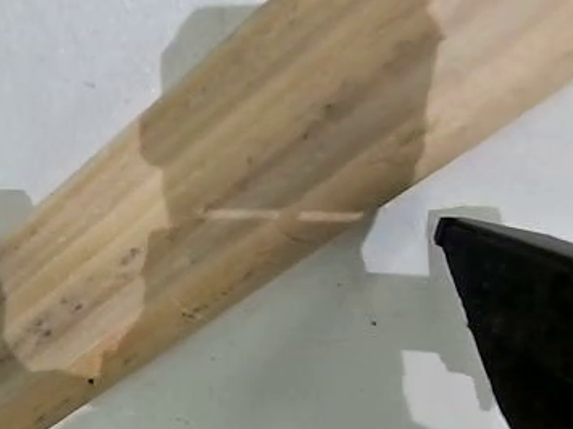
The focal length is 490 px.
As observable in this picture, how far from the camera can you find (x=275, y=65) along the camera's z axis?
3.27 inches

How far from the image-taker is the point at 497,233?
93 millimetres

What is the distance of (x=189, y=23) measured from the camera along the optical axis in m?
0.10

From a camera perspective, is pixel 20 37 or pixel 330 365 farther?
pixel 330 365

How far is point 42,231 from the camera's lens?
9.5 centimetres

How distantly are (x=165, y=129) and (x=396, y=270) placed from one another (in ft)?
0.21

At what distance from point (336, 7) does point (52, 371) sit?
8.8 cm

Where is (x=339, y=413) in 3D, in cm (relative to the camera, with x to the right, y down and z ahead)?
(1.3, 5.1, 13.1)

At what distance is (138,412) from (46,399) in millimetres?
36

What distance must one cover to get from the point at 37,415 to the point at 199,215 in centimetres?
5.9

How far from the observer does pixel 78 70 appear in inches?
4.06

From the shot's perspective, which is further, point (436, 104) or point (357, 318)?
point (357, 318)

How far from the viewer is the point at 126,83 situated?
10.4 centimetres

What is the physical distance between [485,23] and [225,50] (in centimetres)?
4.1

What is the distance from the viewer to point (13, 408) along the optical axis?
10.0cm

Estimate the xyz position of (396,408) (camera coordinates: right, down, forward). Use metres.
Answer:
(0.027, 0.049, 0.131)

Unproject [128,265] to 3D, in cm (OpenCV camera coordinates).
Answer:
(-3.1, 1.0, 9.2)

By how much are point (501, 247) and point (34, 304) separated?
0.09 metres

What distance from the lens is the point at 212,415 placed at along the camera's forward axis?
0.13 metres

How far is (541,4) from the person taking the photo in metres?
0.08
